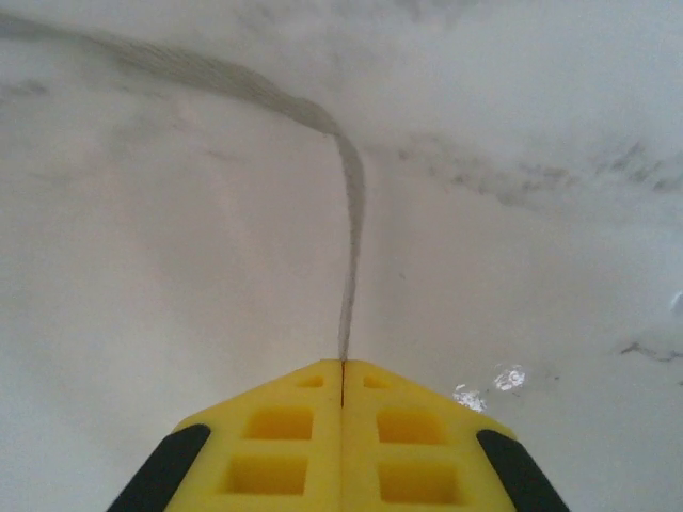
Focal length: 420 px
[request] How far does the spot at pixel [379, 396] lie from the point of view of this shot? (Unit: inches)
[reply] approx. 2.9 inches
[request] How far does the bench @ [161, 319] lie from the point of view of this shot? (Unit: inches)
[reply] approx. 4.2 inches
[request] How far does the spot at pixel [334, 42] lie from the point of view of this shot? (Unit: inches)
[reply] approx. 4.2 inches
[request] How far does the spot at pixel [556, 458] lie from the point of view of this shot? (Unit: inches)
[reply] approx. 4.2 inches
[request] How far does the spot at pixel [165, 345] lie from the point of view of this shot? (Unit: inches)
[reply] approx. 4.2 inches
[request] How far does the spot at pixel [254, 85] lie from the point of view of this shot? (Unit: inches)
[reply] approx. 4.2 inches
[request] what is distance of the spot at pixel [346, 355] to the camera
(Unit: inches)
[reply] approx. 4.2 inches
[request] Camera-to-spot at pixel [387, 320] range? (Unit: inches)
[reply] approx. 4.2 inches
